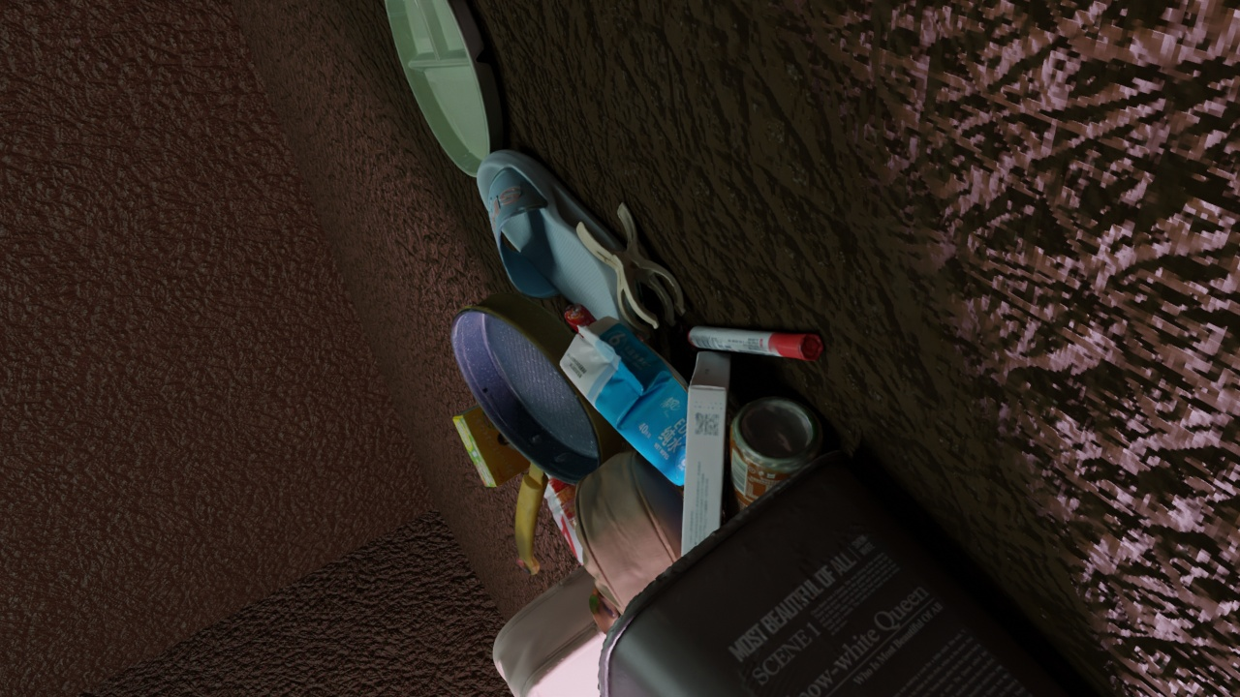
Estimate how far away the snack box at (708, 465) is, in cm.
60.7
